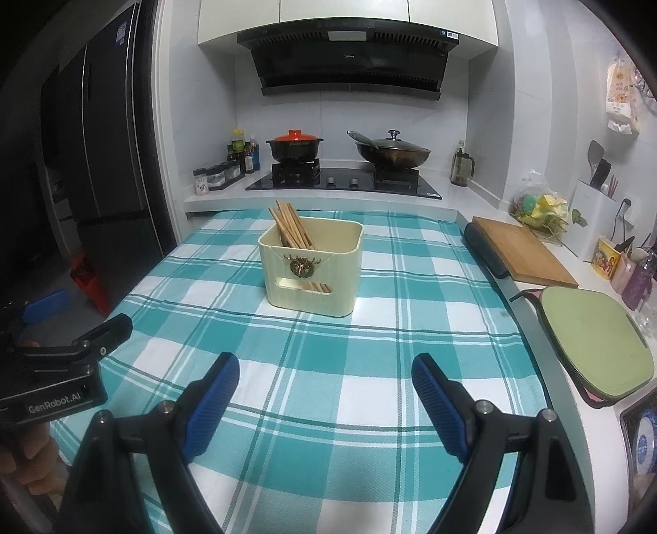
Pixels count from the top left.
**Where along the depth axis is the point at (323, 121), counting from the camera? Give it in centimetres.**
around 111.2 centimetres

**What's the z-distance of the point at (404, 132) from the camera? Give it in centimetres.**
around 108.1 centimetres

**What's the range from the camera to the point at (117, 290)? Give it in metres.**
around 1.186 metres

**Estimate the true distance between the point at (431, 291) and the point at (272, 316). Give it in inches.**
around 12.3 inches

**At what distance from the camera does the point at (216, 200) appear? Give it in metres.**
around 0.840 metres

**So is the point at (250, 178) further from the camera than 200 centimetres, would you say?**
no

